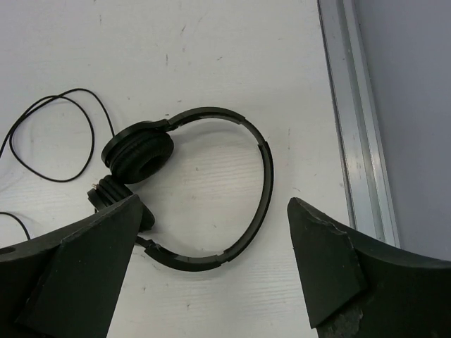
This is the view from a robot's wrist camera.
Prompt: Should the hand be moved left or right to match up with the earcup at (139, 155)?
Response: left

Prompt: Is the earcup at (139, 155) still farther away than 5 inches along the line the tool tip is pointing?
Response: nope

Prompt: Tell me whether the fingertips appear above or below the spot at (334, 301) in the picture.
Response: above

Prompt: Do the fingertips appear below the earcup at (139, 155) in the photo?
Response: yep

